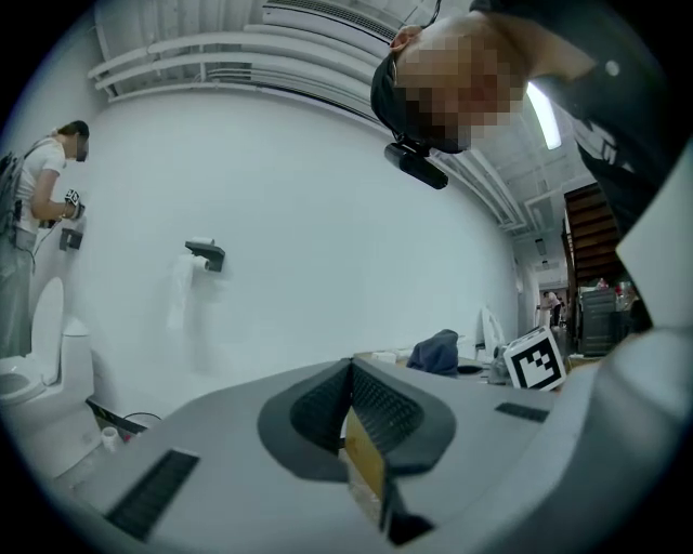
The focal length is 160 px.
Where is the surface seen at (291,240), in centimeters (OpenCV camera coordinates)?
(-29.2, -18.8, 82.0)

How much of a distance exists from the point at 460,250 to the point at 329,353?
158.7 cm

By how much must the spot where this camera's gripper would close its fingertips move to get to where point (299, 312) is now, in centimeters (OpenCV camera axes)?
(-24.9, 12.5, 67.8)

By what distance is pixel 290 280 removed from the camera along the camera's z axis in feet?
2.595

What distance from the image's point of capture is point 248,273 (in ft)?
2.329

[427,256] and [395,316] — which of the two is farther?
[427,256]

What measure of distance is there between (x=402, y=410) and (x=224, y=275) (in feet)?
2.793

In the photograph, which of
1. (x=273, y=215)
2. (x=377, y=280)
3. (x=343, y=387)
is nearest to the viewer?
(x=343, y=387)

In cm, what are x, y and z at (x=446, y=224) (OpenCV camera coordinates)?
(98.7, -52.0, 144.5)

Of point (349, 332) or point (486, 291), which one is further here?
point (486, 291)

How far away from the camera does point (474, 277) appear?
5.135 ft

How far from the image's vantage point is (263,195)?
30.82 inches

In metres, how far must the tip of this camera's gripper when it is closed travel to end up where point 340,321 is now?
0.785

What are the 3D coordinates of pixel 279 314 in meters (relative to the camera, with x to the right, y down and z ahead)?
(-0.327, 0.184, 0.747)

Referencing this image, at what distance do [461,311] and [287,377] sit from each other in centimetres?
173.8

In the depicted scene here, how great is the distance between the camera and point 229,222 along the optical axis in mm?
693

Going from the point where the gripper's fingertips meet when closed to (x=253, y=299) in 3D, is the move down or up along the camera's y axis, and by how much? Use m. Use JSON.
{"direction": "down", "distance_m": 0.054}

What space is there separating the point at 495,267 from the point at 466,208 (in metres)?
1.005

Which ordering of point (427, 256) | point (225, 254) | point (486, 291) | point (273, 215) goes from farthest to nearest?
point (486, 291), point (427, 256), point (273, 215), point (225, 254)

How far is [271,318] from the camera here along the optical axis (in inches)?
28.62

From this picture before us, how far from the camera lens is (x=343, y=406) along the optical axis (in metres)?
0.094

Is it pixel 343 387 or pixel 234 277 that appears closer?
pixel 343 387

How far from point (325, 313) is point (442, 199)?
164.2 centimetres

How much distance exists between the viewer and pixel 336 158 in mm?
1013

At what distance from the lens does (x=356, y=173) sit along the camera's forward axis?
3.493 feet

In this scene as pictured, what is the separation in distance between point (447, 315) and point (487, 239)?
5.203ft

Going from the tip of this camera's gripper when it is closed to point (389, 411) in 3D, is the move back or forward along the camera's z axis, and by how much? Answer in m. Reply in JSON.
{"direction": "back", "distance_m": 0.041}
